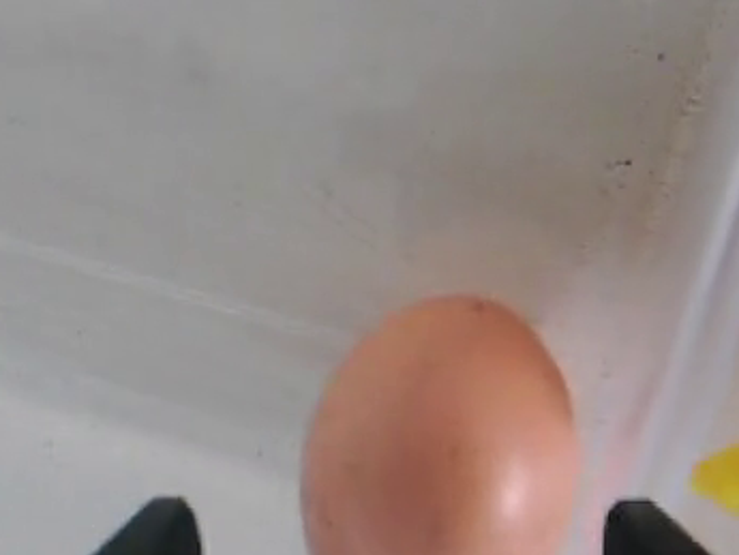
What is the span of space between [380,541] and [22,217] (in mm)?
101

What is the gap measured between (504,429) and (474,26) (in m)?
0.07

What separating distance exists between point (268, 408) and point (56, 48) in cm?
7.6

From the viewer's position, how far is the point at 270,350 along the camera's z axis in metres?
0.20

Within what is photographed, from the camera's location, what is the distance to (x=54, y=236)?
0.20 meters

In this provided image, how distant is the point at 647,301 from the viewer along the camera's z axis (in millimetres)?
174

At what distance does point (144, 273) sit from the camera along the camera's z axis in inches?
7.91

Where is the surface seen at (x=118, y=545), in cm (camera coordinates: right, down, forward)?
(-2.4, 2.5, 10.2)

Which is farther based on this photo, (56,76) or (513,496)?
(56,76)

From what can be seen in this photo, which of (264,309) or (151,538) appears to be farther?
(264,309)

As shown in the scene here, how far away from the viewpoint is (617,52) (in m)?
0.16

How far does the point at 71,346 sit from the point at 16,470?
0.03 metres

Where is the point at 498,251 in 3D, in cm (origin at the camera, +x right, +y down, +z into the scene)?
(2.2, -0.4, 17.9)

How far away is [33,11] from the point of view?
0.19 meters

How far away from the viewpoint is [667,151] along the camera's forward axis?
165 mm

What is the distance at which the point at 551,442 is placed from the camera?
14.9cm

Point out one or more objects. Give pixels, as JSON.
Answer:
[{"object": "clear box", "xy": [161, 123]}]
